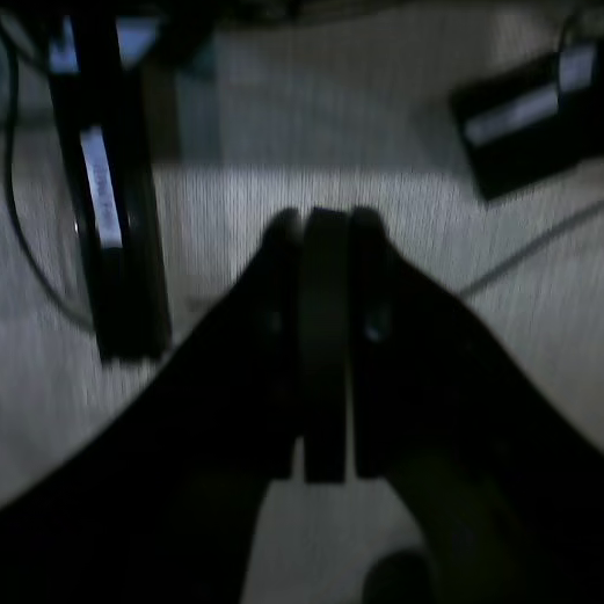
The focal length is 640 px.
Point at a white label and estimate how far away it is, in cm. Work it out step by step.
Position in the image: (92, 140)
Edges: (90, 129), (111, 245)
Apparent span = sqrt((111 - 90)**2 + (245 - 129)**2) = 118 px
True span ~ 9.1 cm
Distance from the camera = focal length * true span / apparent span = 640 * 9.1 / 118 = 49.4 cm
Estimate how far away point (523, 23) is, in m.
0.541
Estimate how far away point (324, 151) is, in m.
0.568
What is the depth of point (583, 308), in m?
0.659
